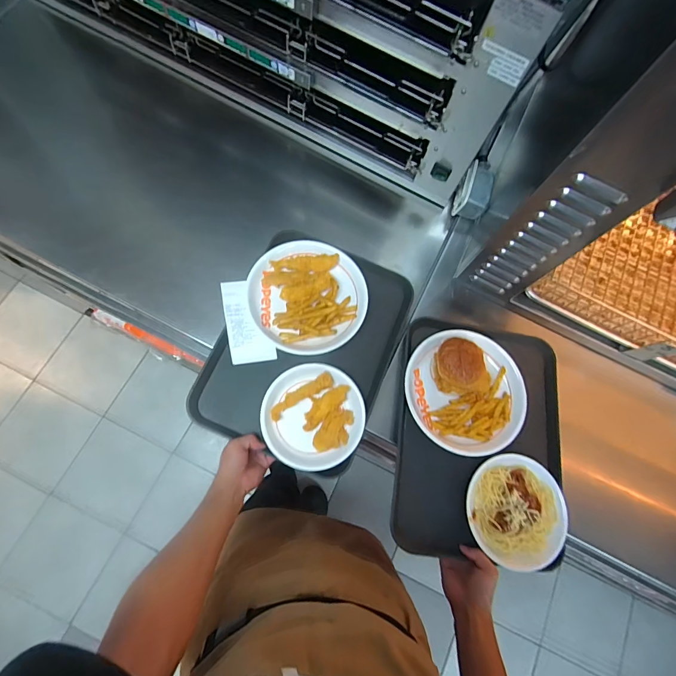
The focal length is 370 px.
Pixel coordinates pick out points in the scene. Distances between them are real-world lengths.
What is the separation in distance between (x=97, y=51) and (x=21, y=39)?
159 mm

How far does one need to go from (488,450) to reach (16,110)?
1343 mm

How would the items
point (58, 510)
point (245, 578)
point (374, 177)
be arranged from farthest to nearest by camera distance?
point (58, 510), point (374, 177), point (245, 578)

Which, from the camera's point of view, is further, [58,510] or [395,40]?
[58,510]

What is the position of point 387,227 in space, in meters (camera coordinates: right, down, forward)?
(0.122, -0.271, 0.914)

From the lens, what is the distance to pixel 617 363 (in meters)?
0.77

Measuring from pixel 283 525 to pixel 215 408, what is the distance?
0.25 m

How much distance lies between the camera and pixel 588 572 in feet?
4.40

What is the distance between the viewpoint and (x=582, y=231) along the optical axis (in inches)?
20.23

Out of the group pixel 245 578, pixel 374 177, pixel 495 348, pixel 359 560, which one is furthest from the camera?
pixel 374 177

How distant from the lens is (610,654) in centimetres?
132.4

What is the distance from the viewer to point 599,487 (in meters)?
1.16

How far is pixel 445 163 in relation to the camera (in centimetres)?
70.8

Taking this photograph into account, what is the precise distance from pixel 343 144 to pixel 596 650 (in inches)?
73.03

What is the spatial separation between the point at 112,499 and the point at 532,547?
135.6cm

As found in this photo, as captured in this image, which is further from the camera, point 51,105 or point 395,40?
point 51,105

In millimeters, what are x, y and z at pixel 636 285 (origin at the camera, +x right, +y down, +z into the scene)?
(608, -106, 758)

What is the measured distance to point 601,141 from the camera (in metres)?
0.41

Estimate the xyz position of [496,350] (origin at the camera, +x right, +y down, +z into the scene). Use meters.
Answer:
(0.297, 0.024, 0.696)

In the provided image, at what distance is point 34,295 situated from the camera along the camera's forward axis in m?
1.42

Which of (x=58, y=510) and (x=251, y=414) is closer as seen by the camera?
(x=251, y=414)

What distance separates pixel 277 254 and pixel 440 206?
0.37m

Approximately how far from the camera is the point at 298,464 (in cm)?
61.0
